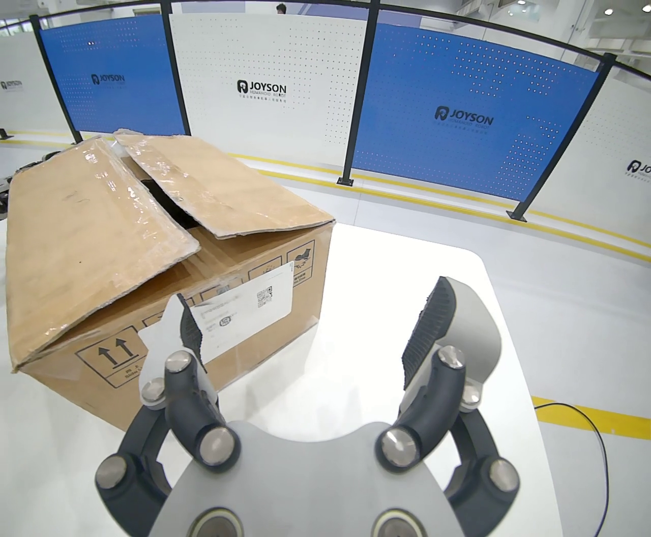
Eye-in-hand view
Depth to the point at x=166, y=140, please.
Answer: The camera is 33.9cm from the point at x=166, y=140.
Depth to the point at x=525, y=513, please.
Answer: The camera is 22.3cm from the point at x=525, y=513.
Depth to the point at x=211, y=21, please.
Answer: The camera is 156.2cm from the point at x=211, y=21.
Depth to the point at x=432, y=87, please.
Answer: The camera is 158.6cm from the point at x=432, y=87.
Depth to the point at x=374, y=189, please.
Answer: The camera is 204.7cm from the point at x=374, y=189.
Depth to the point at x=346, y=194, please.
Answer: The camera is 199.6cm from the point at x=346, y=194.
